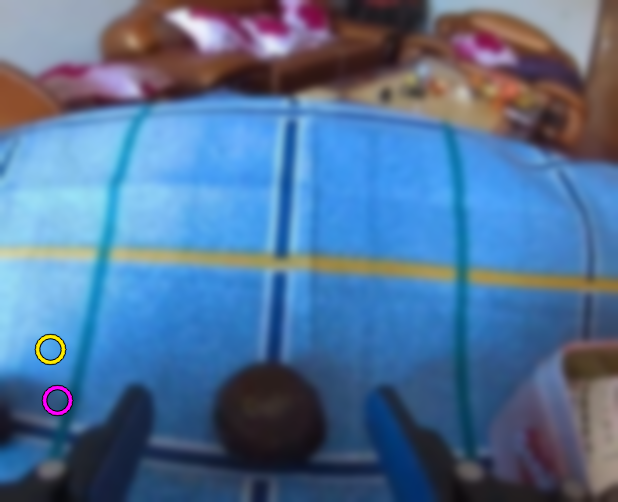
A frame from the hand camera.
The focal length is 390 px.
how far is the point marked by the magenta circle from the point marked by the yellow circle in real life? 23 millimeters.
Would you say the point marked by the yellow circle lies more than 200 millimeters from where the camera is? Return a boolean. False
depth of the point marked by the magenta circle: 122 millimeters.
